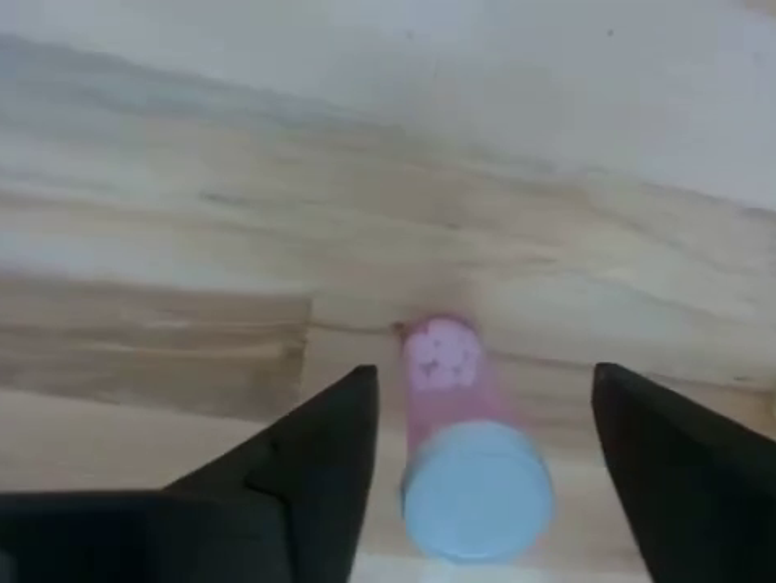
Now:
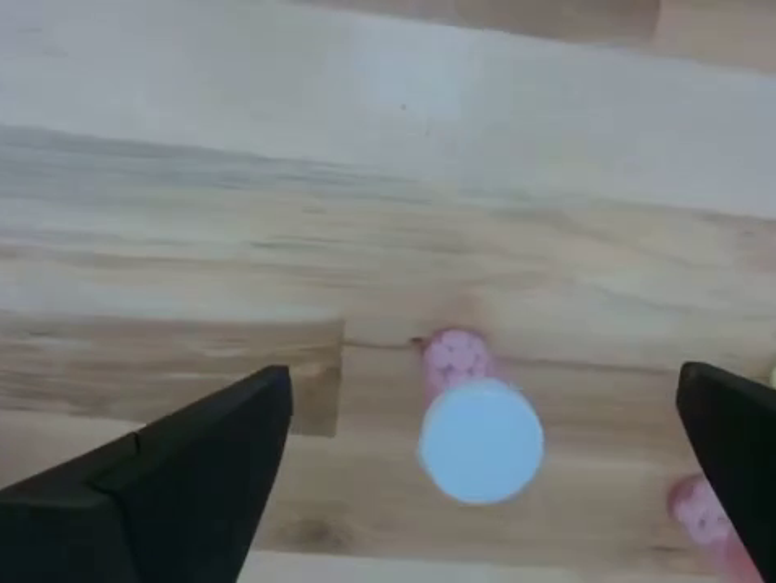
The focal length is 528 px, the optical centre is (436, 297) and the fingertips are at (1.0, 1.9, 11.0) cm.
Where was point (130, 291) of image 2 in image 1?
[42, 242]
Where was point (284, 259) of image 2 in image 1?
[243, 217]
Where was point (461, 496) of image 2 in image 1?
[453, 551]
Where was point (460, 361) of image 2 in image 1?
[446, 357]
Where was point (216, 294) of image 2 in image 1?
[155, 255]
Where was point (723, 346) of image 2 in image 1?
[740, 357]
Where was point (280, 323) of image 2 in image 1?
[233, 295]
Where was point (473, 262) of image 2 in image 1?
[472, 240]
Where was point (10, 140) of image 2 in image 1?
out of view
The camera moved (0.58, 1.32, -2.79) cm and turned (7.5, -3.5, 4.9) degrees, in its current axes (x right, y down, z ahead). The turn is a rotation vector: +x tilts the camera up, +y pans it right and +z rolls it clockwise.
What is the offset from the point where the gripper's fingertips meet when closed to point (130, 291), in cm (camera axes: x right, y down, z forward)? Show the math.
Match in image 1: (42, 242)
Lens distortion: small
With the camera's turn undone = (42, 242) rotated by (-7.5, 3.5, -4.9) degrees = (90, 343)
Shift in y = 343 - 291 = 52 px
Pixels from centre = 343 - 297 = 46 px
Depth = (focal length × move down - pixels from centre × move ahead) / shift = (528 × 1.32 - 46 × (-2.79)) / 52 = (696.96 - (-128.34)) / 52 = 825.3 / 52 = 15.9 cm
Right of the camera = (x - centre x) × depth / focal length = (130 - 436) × 15.9 / 528 = -9.2 cm
Down from the camera = (y - centre y) × depth / focal length = (291 - 297) × 15.9 / 528 = -0.2 cm
From the fingertips = (right, down, depth) - fingertips = (-9.2, -0.2, 15.9) - (1.0, 1.9, 11.0) = (-10.2, -2.1, 4.9) cm
Between the fingers? no
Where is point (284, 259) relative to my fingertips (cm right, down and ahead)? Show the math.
Match in image 1: (243, 217)
Lens distortion: small
With the camera's turn undone = (243, 217) rotated by (-7.5, 3.5, -4.9) degrees = (277, 302)
Shift in y = 302 - 259 = 43 px
Pixels from centre = 302 - 297 = 5 px
Depth = (focal length × move down - pixels from centre × move ahead) / shift = (528 × 1.32 - 5 × (-2.79)) / 43 = (696.96 - (-13.95)) / 43 = 710.91 / 43 = 16.5 cm
Right of the camera = (x - centre x) × depth / focal length = (284 - 436) × 16.5 / 528 = -4.8 cm
Down from the camera = (y - centre y) × depth / focal length = (259 - 297) × 16.5 / 528 = -1.2 cm
From the fingertips = (right, down, depth) - fingertips = (-4.8, -1.2, 16.5) - (1.0, 1.9, 11.0) = (-5.8, -3.1, 5.5) cm
Between the fingers? no
